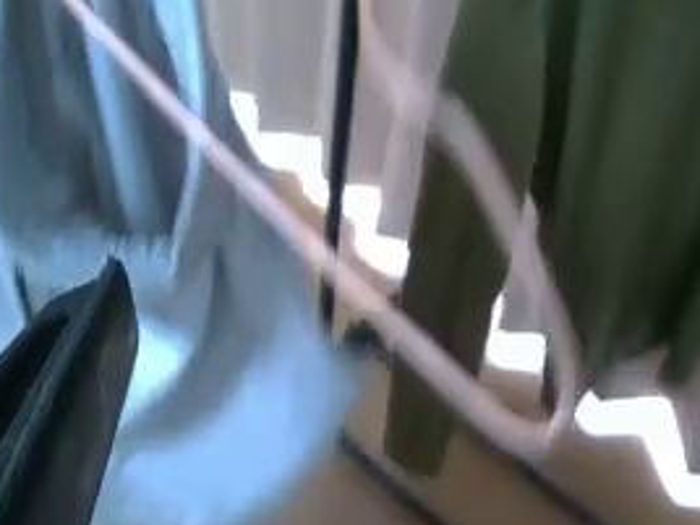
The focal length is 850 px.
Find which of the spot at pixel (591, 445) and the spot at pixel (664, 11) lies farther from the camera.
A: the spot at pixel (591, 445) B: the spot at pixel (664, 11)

A: the spot at pixel (591, 445)

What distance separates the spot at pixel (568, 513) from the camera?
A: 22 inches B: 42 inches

B: 42 inches

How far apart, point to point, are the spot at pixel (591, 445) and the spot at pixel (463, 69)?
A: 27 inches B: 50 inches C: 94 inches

A: 27 inches

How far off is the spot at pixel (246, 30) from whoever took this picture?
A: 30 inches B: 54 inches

B: 54 inches

